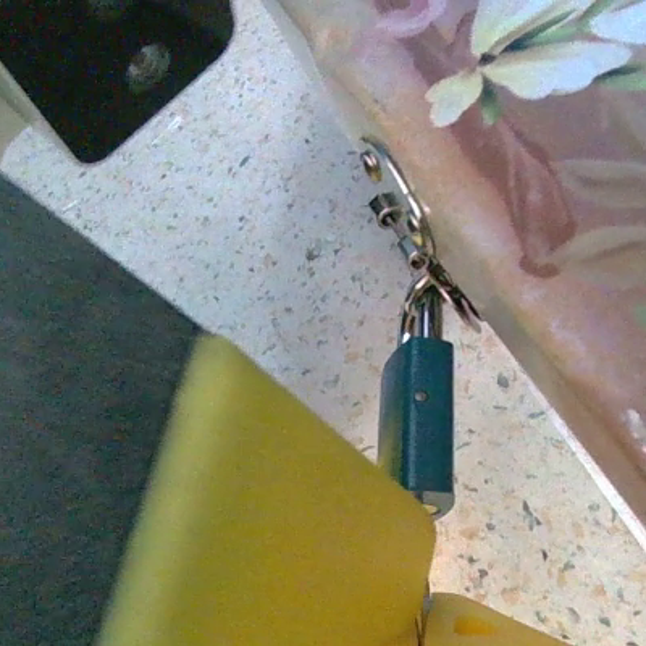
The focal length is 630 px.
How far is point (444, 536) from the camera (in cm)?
14.5
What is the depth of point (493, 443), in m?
0.15
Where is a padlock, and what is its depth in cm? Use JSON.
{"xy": [415, 423], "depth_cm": 9.5}
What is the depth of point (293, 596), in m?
0.06
